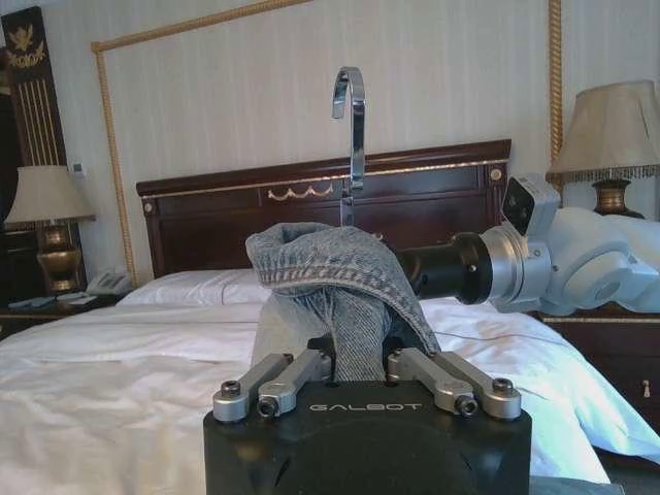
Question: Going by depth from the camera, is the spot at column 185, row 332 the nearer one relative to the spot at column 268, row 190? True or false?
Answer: true

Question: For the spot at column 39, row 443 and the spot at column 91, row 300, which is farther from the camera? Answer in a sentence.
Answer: The spot at column 91, row 300 sits farther back.

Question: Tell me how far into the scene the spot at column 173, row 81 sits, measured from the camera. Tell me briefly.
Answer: 2.21 m from the camera.

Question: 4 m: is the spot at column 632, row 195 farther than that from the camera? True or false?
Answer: false

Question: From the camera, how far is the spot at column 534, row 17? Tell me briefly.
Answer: Looks like 1.69 m.

